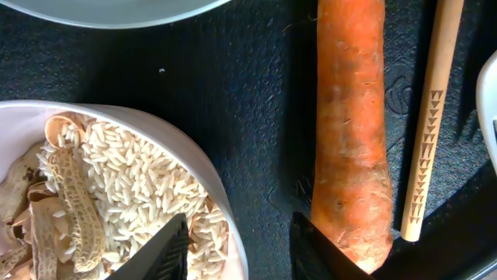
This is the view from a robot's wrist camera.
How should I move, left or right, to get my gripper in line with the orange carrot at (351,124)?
Right
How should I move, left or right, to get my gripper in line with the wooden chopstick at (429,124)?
Right
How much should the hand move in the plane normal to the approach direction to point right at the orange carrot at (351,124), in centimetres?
Right: 4.0cm and up: 3.3cm
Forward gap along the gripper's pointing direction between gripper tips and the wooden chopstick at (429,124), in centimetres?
About 2.9cm
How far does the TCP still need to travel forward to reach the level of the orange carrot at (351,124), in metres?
About 0.015m
